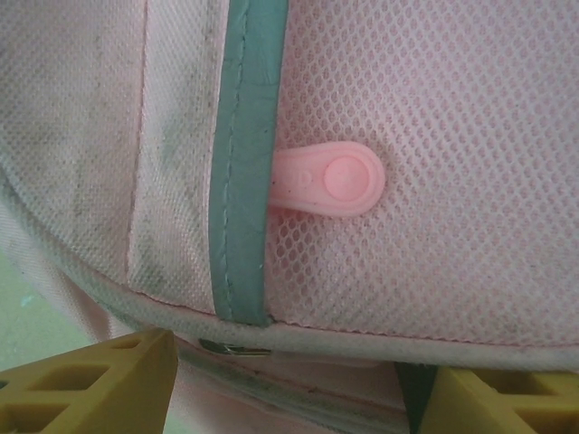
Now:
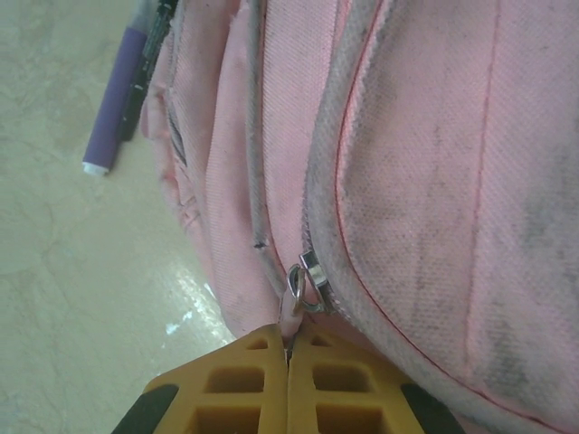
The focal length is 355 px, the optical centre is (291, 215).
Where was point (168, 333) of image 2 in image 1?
[20, 305]
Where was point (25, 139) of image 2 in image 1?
out of view
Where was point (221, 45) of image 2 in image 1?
out of view
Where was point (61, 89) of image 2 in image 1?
out of view
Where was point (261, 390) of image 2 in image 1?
on the gripper
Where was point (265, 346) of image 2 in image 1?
on the gripper
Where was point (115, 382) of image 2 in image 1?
out of view
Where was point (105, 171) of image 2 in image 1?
out of view
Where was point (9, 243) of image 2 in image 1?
out of view
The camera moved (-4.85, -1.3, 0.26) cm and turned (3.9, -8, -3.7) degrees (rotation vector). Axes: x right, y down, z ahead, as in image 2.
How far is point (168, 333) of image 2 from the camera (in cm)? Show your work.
In image 1: (20, 305)
Lens distortion: small
Corrected for the turn = (20, 305) rotated by (-3.9, 8, 3.7) degrees = (82, 307)
Disparity in x = 82 − 168 = -86 px
Pixels from centre = 82 − 291 = -209 px
Depth = (focal length × move right − pixels from centre × move ahead) / disparity = (355 × (-4.85) − (-209) × 0.26) / (-86) = (-1721.75 − (-54.34)) / (-86) = -1667.41 / (-86) = 19.4 cm
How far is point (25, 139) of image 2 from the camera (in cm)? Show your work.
In image 1: out of view, so can't triangulate
Depth by eye ≈ 26.4 cm
